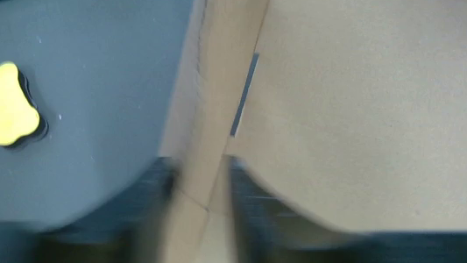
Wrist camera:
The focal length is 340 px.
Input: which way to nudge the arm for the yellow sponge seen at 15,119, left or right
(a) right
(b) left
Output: (b) left
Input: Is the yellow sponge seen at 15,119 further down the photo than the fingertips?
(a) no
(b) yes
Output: (a) no
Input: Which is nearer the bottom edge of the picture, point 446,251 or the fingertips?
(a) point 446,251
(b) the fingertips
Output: (a) point 446,251
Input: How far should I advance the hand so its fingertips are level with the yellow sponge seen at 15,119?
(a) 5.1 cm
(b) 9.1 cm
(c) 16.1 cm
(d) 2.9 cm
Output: (b) 9.1 cm
